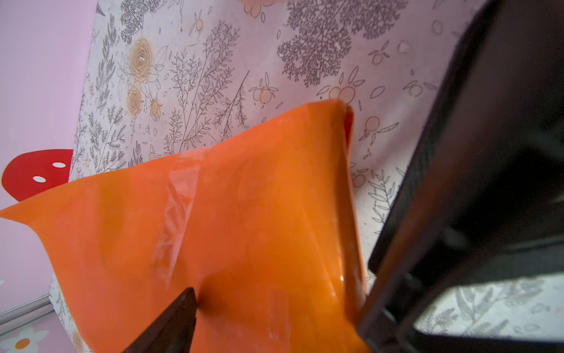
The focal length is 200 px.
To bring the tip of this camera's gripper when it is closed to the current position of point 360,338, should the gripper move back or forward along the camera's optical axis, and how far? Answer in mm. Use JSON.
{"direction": "back", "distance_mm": 22}

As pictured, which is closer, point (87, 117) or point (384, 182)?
point (384, 182)

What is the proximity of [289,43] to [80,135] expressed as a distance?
32.9cm

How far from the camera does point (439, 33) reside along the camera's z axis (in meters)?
0.10

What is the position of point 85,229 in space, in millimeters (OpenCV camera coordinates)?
(-129, 29, 134)

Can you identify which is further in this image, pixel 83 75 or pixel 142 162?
pixel 83 75

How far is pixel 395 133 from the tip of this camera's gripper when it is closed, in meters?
0.11

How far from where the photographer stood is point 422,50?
105 mm

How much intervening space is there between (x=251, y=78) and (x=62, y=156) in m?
0.34

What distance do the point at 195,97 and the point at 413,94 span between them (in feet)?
0.55

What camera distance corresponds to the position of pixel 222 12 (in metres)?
0.16

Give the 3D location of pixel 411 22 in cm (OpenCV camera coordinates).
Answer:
(7.4, -8.1, 10.6)

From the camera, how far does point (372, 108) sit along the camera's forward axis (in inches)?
4.64

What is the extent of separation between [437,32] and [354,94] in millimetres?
46

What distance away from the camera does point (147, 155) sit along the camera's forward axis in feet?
0.72

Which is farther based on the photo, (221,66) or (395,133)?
(221,66)

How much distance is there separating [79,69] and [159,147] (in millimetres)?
191

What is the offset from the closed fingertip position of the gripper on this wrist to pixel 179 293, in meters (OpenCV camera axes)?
(-0.052, 0.006, 0.013)

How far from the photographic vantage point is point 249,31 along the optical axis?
0.15 meters

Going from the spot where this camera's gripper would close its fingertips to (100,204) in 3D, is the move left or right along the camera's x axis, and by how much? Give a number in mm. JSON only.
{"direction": "left", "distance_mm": 117}

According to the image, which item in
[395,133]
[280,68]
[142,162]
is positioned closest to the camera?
[395,133]

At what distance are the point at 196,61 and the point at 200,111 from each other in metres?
0.04

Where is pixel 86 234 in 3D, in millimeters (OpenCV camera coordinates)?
(-129, 32, 134)

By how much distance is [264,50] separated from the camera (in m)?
0.15

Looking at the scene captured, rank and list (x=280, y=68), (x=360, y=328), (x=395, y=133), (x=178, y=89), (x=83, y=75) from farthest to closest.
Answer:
(x=83, y=75) > (x=178, y=89) > (x=280, y=68) > (x=395, y=133) > (x=360, y=328)

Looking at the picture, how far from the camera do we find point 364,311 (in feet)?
0.23

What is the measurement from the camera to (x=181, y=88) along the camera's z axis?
18.6cm
